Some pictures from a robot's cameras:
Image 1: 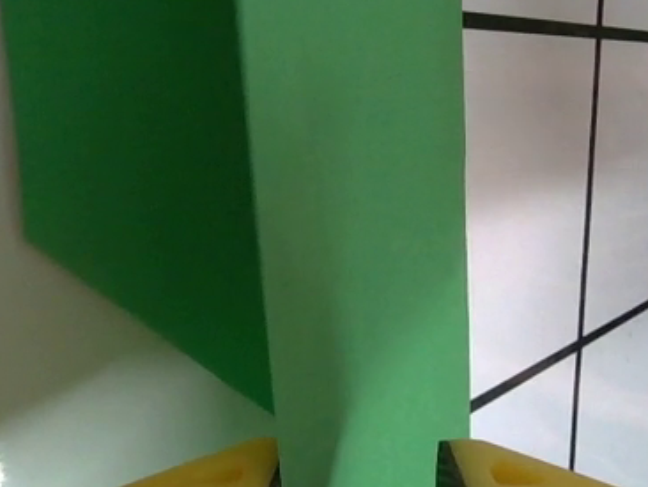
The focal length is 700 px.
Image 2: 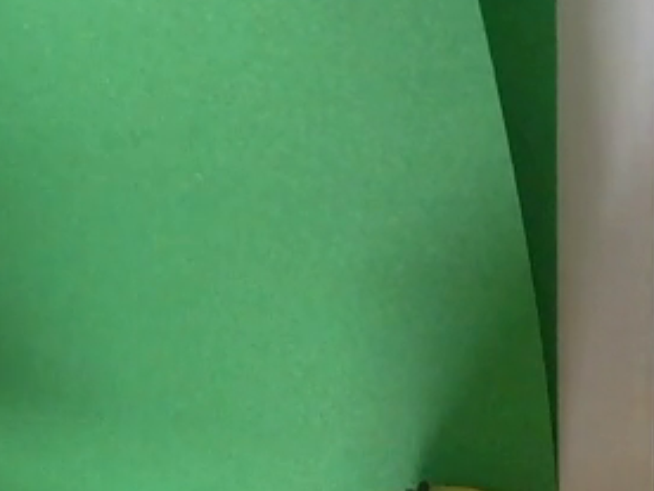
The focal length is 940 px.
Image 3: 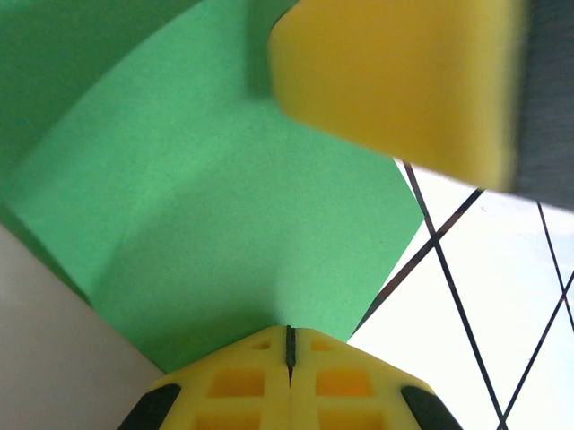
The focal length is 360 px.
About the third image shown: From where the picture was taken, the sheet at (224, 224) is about 3.5 in away.
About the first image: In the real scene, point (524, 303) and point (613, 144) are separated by 2.6 in, point to point.
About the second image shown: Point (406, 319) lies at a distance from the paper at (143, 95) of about 1.6 in.
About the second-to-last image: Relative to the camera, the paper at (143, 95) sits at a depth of 4.3 in.
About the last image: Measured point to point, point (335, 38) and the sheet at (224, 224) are 2.1 in apart.
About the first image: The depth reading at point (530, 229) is 7.7 in.
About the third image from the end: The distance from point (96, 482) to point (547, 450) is 6.2 in.
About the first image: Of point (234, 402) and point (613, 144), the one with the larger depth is point (613, 144).
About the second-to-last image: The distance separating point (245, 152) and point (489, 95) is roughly 1.1 in.
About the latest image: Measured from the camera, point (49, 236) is 2.7 in away.
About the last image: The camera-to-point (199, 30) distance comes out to 3.4 in.
